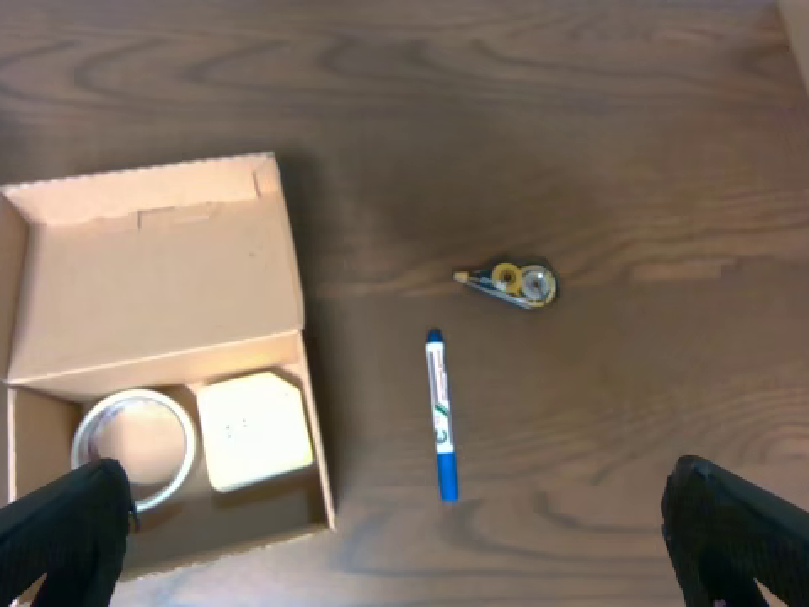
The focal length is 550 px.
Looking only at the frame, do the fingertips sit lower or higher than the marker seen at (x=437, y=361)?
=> lower
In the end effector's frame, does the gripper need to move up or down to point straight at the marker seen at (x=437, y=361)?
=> down
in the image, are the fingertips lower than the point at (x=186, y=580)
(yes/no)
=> no
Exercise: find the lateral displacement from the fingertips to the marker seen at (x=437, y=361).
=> 3.6 centimeters right
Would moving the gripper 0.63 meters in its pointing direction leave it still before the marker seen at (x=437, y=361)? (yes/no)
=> no
